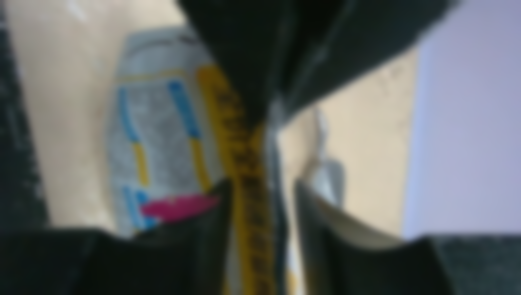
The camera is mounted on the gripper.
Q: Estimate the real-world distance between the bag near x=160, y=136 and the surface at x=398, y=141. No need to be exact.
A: 59 cm
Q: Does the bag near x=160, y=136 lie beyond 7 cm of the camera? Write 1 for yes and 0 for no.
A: 1
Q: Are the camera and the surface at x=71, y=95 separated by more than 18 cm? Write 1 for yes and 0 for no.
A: 1
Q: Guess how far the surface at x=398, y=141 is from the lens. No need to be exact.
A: 62 cm
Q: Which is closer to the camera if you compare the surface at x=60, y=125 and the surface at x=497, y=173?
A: the surface at x=60, y=125
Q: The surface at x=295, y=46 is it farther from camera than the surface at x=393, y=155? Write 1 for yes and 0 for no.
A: 0
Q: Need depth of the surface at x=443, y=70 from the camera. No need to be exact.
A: 59 cm
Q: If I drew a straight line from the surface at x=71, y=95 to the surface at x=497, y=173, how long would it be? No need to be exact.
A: 74 cm
